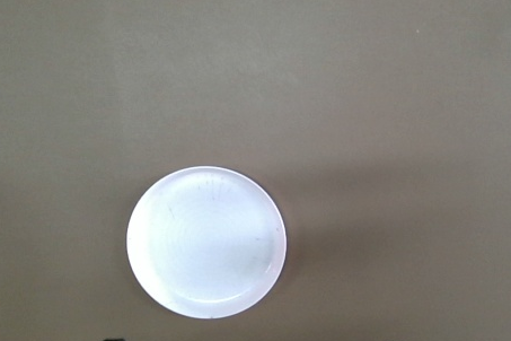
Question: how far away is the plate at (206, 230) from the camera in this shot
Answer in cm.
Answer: 52.3 cm from the camera.

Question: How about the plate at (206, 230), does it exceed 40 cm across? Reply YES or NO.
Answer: NO.

